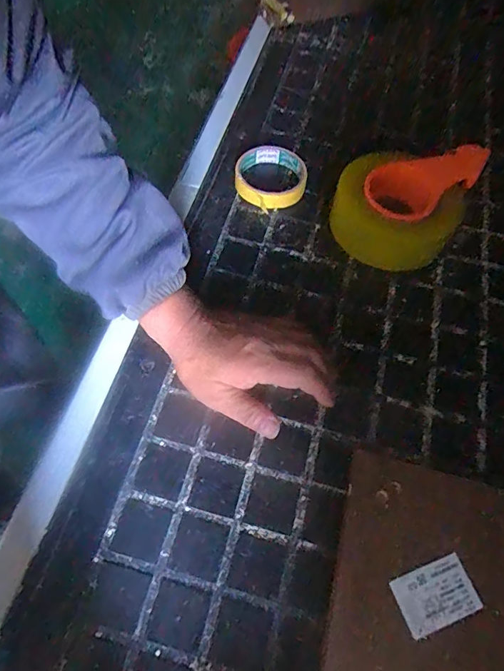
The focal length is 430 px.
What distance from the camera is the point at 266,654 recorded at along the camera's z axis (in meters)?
0.317

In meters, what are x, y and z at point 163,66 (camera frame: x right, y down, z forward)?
(-0.111, -0.339, 0.558)

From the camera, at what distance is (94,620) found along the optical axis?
1.066 ft

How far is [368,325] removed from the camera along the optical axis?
471 millimetres

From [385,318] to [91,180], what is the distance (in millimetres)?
318

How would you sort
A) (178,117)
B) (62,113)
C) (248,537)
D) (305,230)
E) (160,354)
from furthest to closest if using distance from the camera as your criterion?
(178,117) > (305,230) > (160,354) > (248,537) > (62,113)

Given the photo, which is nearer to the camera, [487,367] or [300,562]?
[300,562]

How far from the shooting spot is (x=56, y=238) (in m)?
0.351

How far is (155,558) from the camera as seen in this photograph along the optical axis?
1.138 ft

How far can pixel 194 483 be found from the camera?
14.87 inches

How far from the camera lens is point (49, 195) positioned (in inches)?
13.37

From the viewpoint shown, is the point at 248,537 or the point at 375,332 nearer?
the point at 248,537

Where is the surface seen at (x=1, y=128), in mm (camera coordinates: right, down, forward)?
(-174, -143, 303)

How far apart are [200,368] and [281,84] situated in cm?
50.4

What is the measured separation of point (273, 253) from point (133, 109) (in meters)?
0.298

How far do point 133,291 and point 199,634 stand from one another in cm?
27.6

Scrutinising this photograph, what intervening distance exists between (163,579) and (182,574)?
1.5 cm

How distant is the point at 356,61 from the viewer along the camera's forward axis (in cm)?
73.7

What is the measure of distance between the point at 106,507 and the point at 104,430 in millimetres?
68

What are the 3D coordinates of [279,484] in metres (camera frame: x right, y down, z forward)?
(0.024, 0.132, 0.381)

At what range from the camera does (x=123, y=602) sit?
13.06 inches

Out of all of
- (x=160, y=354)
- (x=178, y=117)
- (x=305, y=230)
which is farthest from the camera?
(x=178, y=117)
